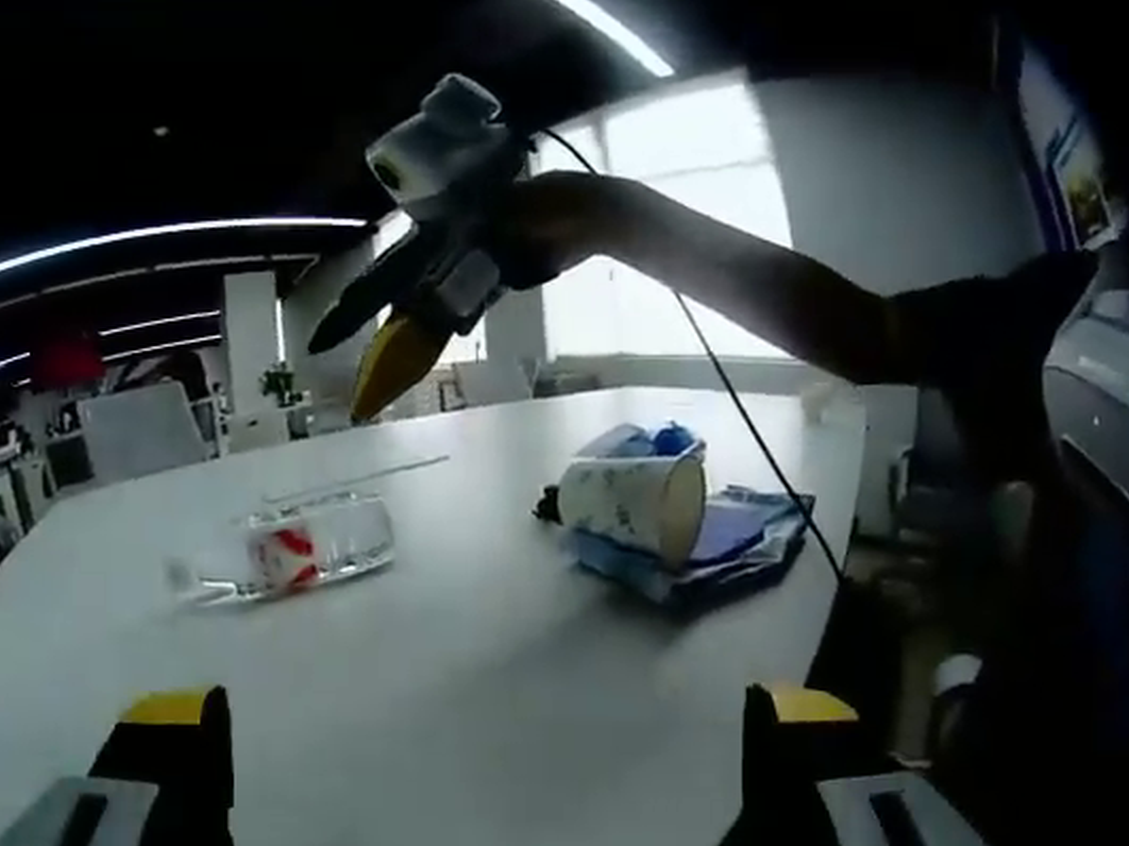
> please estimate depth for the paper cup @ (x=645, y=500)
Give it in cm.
25.6 cm
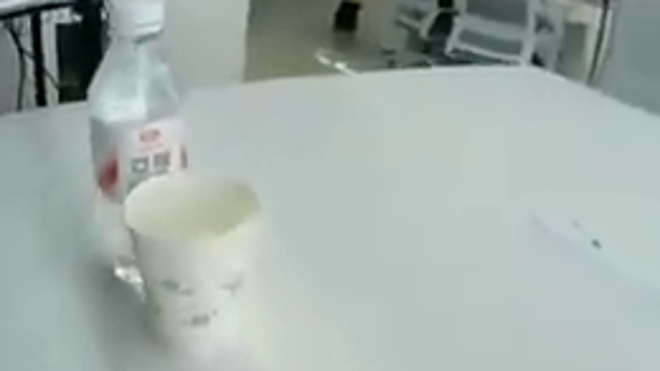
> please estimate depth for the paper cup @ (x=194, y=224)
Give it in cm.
25.8 cm
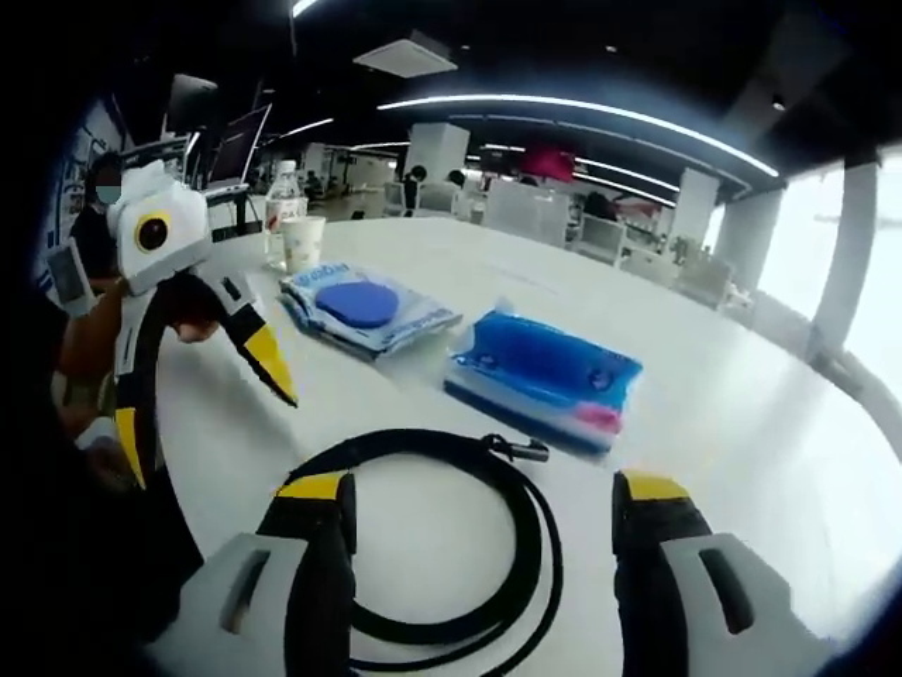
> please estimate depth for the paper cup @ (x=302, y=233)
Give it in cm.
35.1 cm
